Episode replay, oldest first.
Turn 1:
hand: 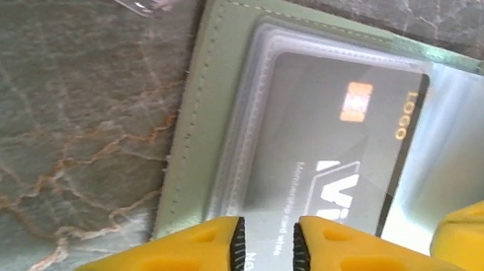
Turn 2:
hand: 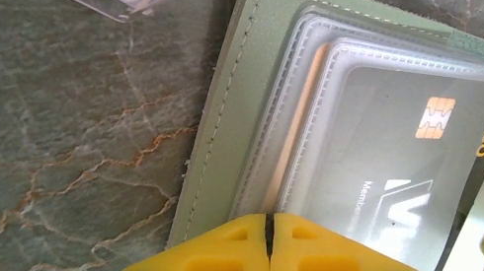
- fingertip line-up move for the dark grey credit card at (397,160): right 1.3 inches / up 0.5 inches
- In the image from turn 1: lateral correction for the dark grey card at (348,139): right
